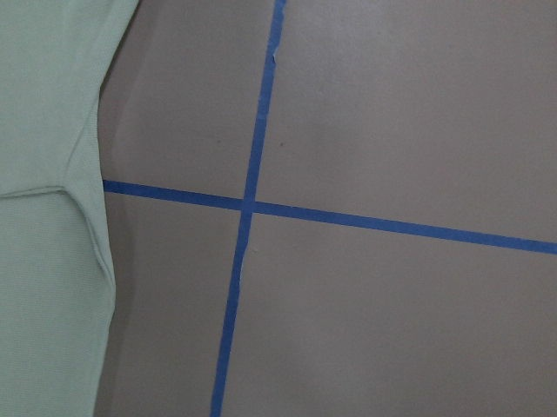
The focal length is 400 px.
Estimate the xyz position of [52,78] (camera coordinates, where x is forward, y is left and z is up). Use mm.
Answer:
(341, 193, 109)

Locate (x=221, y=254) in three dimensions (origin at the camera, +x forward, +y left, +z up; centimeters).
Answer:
(34.8, 5.0, -4.1)

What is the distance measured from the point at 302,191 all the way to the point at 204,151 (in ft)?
0.30

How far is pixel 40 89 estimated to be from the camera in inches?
13.41

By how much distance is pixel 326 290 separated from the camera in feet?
1.15

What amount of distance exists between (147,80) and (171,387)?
265 millimetres

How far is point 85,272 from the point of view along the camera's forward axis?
34.3 cm

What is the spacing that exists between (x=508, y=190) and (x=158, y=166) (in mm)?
309

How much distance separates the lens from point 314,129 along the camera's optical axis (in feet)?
1.15

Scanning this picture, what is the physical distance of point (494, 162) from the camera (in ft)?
1.17

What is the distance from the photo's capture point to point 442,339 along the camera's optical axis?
0.35m

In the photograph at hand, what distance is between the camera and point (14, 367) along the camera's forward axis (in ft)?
1.11

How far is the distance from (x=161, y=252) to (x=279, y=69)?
0.19m

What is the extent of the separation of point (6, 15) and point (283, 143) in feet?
0.85

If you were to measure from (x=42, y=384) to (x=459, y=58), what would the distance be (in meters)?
0.46

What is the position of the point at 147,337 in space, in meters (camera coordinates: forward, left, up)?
(0.345, 0.113, -0.112)

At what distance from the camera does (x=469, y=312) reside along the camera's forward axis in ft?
1.17

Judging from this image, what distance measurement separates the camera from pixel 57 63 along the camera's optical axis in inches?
13.44
